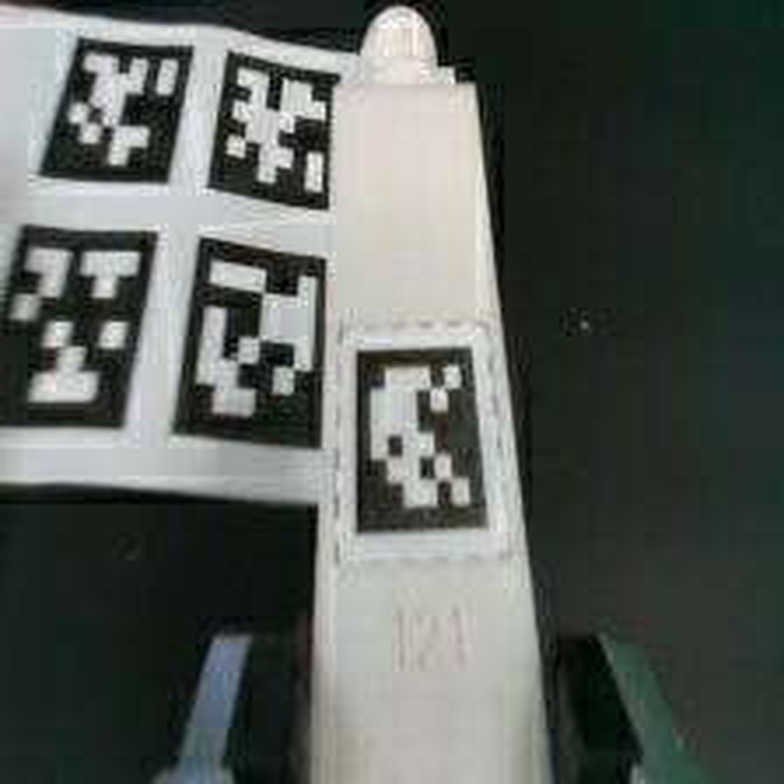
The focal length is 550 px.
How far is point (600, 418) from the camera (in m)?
0.197
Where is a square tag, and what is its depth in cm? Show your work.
Pixel: (120, 103)
Edges: (62, 101), (175, 122)
Size in pixels = √((175 - 62)² + (122 - 101)²) = 115 px
Actual size ≈ 4.4 cm
Distance = focal length × actual size / size in pixels = 550 × 4.4 / 115 = 21.0 cm
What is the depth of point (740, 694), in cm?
16.9
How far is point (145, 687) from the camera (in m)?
0.152
